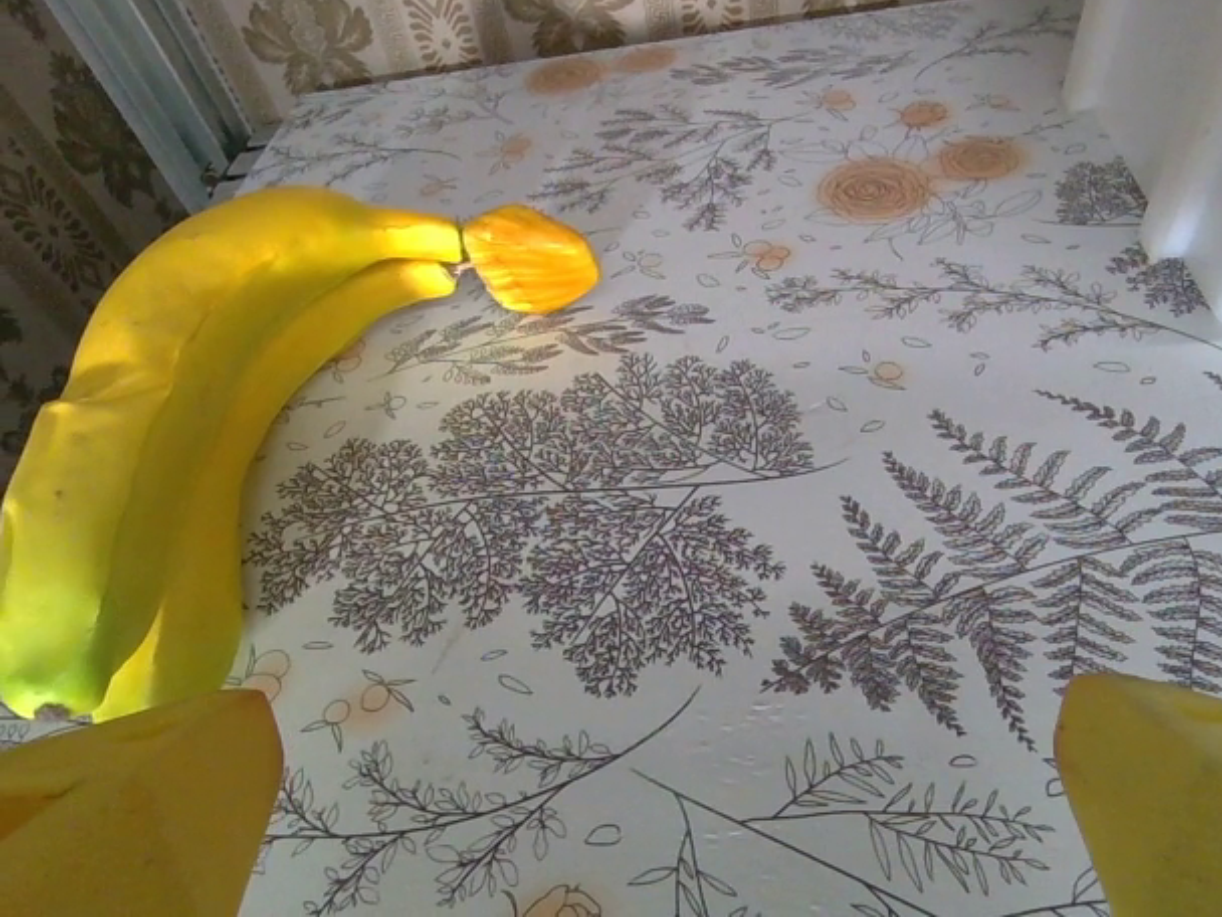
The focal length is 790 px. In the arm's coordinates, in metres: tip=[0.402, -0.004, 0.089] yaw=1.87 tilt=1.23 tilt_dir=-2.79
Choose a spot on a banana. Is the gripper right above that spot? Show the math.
Banana: pixel (204, 437)
Where the gripper would land: (719, 886)
Error right in the image ≈ -0.119 m
Error up in the image ≈ 0.094 m
Image right, in the arm's axes = (cos(yaw), sin(yaw)) = (cos(1.87), sin(1.87)) = (-0.295, 0.956)
Image up, in the arm's axes = (-sin(yaw), cos(yaw)) = (-0.956, -0.295)
Move = error right × image right + error up × image up = -0.119 × (-0.295, 0.956) + 0.094 × (-0.956, -0.295) = (-0.055, -0.141) m
New position = tip + move = (0.402, -0.004) + (-0.055, -0.141) = (0.347, -0.145) m
Distance to move = √((-0.055)² + (-0.141)²) = 0.151 m
Lined up (within 0.02 m)? 0.151 ≥ 0.02, so no
